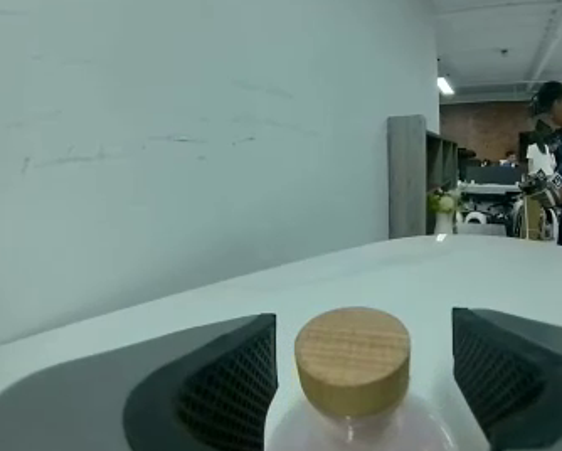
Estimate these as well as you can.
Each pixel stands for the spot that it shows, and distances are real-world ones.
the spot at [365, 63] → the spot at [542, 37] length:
370.5 centimeters
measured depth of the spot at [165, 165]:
32.4 centimeters
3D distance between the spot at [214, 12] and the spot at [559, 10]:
344.8 centimeters
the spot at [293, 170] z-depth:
48.4 centimeters
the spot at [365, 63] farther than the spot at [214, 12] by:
30.3 centimeters
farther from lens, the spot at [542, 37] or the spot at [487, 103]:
The spot at [487, 103]
